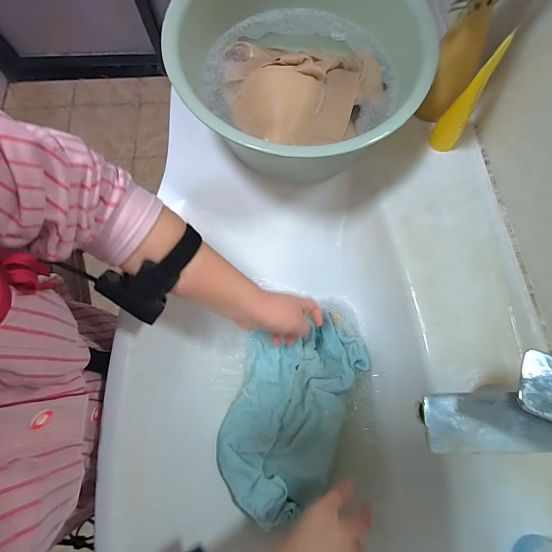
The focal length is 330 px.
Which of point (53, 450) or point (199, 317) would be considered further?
point (199, 317)

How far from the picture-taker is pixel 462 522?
366mm

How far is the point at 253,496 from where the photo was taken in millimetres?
440

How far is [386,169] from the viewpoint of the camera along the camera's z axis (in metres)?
0.454

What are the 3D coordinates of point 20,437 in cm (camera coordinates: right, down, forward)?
(-18.2, 11.5, 25.4)

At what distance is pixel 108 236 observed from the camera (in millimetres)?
288

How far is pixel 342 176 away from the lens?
46.5 centimetres

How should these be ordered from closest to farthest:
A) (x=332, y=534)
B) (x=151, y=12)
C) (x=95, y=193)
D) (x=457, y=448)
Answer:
1. (x=457, y=448)
2. (x=95, y=193)
3. (x=332, y=534)
4. (x=151, y=12)

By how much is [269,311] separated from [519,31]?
0.443 m

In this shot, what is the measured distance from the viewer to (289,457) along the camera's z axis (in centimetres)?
47.3

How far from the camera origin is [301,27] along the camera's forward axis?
465 millimetres

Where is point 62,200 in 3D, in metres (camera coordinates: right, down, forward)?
(-0.149, -0.054, 0.242)

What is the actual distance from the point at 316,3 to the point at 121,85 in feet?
5.182

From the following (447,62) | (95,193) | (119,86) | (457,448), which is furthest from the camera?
(119,86)

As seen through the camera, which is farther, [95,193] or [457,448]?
[95,193]

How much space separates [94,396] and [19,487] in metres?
0.187

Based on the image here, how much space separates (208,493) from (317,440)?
154mm

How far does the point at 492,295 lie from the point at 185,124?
1.493 feet

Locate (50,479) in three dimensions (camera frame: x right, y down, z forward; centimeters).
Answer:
(-15.7, 14.2, 24.9)

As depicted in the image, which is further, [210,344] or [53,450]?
[210,344]

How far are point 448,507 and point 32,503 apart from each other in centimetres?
39.9

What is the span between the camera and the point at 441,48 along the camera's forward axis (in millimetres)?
392

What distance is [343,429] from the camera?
0.478 meters
